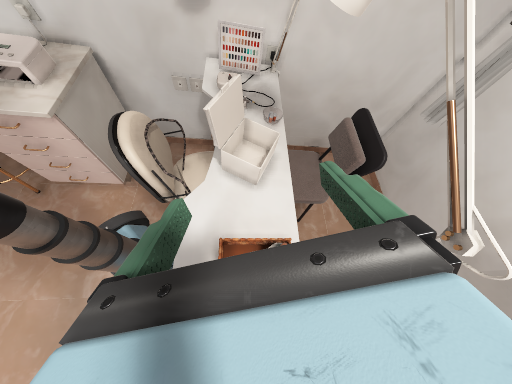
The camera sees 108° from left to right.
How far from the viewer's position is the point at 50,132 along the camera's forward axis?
966 millimetres

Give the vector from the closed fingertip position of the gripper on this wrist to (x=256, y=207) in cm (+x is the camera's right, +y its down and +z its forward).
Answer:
(0.5, 6.2, 58.7)

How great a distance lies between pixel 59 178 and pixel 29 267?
0.608m

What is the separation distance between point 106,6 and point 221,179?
105.9 centimetres

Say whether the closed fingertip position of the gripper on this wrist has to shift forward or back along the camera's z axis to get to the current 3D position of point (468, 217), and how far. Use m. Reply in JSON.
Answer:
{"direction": "forward", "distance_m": 0.110}

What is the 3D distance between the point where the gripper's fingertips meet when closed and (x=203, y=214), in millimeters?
585

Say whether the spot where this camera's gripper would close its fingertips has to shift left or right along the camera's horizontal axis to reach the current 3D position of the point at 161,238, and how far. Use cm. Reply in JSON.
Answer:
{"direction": "left", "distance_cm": 5.4}

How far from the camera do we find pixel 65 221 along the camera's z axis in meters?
0.540

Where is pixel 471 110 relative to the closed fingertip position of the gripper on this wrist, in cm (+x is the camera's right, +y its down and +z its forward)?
(28.5, -10.6, 9.2)

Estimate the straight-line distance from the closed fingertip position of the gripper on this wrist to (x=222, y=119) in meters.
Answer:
0.538

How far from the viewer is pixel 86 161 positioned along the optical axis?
1.193m

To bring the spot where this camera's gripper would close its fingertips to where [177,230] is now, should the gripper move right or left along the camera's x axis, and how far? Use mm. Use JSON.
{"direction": "left", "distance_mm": 52}

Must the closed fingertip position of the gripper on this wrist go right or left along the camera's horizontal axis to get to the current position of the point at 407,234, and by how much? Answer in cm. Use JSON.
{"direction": "right", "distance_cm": 4.9}

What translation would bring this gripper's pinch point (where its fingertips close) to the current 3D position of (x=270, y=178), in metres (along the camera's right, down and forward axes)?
(0.066, -0.058, 0.656)

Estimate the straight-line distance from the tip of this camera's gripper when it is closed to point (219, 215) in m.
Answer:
0.575

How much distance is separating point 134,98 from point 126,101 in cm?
7.6

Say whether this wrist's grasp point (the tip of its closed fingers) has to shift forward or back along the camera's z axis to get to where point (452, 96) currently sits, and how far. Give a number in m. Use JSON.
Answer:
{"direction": "forward", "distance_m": 0.111}

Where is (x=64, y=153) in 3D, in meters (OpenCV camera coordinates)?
(-1.142, -0.230, 1.118)

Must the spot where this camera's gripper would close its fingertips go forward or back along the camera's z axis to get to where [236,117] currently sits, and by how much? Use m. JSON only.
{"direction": "forward", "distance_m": 0.555}

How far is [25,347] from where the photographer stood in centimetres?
105.1
